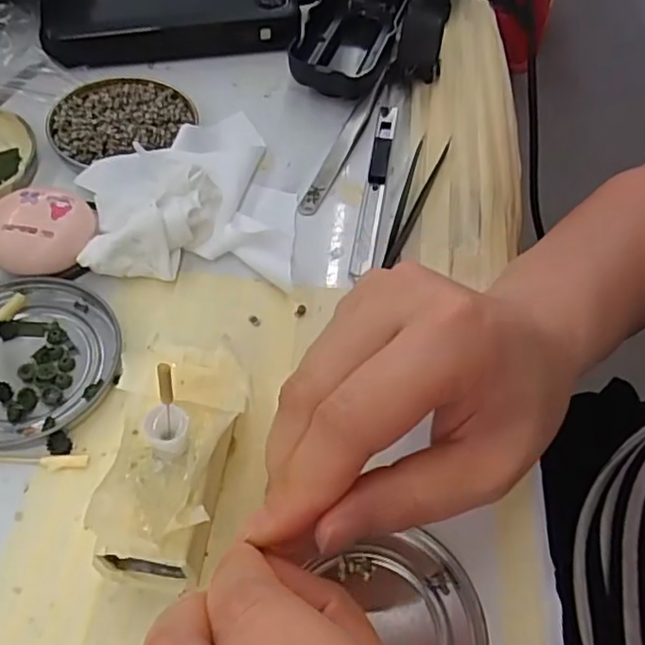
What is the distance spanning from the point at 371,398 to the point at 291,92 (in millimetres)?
274

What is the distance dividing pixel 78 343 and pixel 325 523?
0.518 ft

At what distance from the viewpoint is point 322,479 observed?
163mm

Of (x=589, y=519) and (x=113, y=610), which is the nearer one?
(x=113, y=610)

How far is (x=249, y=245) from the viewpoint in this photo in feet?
0.988

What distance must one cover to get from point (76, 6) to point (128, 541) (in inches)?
13.30

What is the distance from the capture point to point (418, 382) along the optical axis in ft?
0.535

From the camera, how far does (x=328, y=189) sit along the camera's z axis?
0.334m

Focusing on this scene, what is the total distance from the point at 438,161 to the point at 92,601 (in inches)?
10.45

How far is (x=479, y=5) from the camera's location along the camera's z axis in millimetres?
455

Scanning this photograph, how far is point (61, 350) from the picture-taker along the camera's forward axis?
269 mm

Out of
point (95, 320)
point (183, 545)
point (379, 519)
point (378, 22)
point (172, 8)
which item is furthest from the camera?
point (378, 22)

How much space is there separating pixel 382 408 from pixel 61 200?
20.3 centimetres

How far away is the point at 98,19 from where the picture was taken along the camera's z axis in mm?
376

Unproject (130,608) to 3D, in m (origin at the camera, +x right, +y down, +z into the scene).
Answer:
(-0.067, 0.099, 0.217)

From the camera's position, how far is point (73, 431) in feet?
0.820

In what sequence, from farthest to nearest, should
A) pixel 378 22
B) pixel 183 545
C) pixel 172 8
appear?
pixel 378 22 > pixel 172 8 > pixel 183 545

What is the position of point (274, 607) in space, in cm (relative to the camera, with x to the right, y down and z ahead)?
(-1.0, 5.7, 12.6)

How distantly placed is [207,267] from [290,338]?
0.184ft

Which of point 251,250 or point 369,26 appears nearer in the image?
point 251,250

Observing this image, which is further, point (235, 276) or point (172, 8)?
point (172, 8)

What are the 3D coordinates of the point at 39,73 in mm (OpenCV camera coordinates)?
(-166, -146, 366)

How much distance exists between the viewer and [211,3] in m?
0.387
